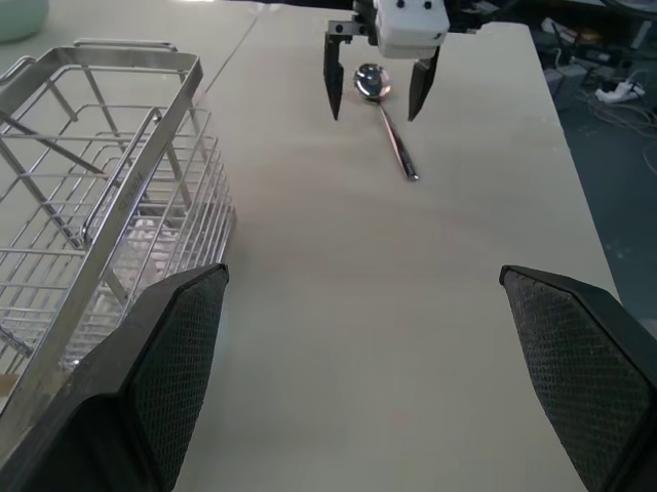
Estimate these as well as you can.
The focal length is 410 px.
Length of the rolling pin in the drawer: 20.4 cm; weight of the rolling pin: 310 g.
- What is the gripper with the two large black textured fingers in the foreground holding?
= Nothing
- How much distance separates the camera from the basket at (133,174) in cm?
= 17.6
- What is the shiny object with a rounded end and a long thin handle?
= A spoon
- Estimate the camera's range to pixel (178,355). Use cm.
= 7.0
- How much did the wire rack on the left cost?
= The photo can't tell us what the rack cost.
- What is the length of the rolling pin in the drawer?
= 20.4 cm
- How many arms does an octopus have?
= An octopus has eight arms.
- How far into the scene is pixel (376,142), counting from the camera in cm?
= 39.4
